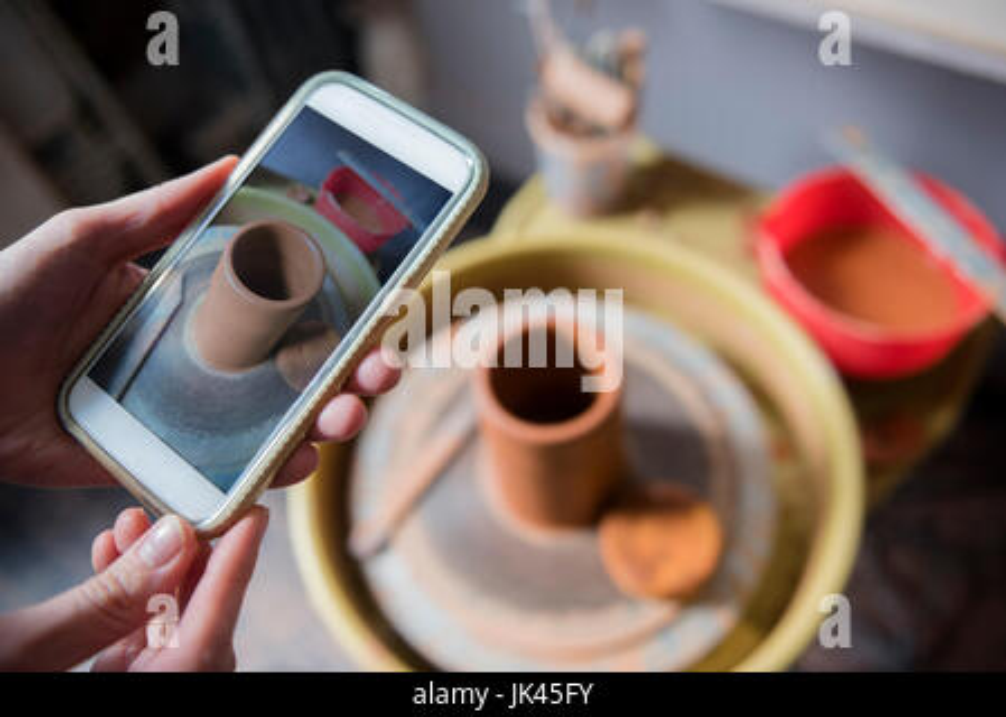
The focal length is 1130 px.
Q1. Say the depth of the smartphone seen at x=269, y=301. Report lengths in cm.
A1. Approximately 30.3 cm.

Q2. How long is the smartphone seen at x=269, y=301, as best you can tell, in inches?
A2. Approximately 5.2 in.

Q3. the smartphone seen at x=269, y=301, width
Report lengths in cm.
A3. Approximately 5.9 cm.

